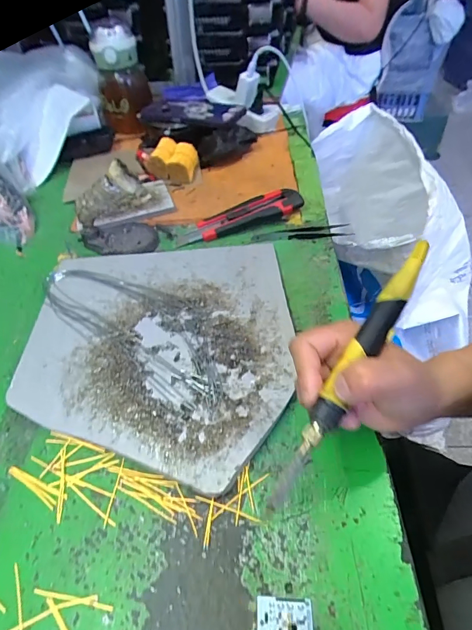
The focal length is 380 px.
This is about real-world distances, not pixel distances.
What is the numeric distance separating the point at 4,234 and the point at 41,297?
161 millimetres

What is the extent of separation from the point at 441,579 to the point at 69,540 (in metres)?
0.267

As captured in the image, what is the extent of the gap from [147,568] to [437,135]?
283.9 centimetres

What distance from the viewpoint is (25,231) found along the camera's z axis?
51.1 cm

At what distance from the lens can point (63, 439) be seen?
30.7 cm

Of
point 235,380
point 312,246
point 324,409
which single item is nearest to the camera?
point 324,409

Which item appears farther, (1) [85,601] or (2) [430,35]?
(2) [430,35]

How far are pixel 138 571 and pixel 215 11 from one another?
1.034 metres

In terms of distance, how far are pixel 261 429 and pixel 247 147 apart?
499mm

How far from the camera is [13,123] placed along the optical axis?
1.957 feet

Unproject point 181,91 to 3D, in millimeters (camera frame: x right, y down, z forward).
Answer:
(-100, -409, 700)

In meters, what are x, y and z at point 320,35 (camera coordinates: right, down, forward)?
(0.346, -1.138, 1.554)

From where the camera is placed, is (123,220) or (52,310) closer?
(52,310)

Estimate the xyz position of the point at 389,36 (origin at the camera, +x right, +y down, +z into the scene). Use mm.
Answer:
(695, -1256, 1724)

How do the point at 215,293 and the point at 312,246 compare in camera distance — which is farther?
the point at 312,246

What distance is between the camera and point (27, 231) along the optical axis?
512 millimetres

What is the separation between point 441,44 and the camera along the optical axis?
6.480 ft

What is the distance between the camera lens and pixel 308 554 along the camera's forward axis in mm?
246

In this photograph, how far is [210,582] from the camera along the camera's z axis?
238 millimetres

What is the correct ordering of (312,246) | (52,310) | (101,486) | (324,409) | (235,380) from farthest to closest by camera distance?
1. (312,246)
2. (52,310)
3. (235,380)
4. (101,486)
5. (324,409)

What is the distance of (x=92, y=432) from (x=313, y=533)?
180 millimetres

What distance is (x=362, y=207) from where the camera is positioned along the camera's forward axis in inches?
38.57

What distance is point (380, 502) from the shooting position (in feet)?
0.870
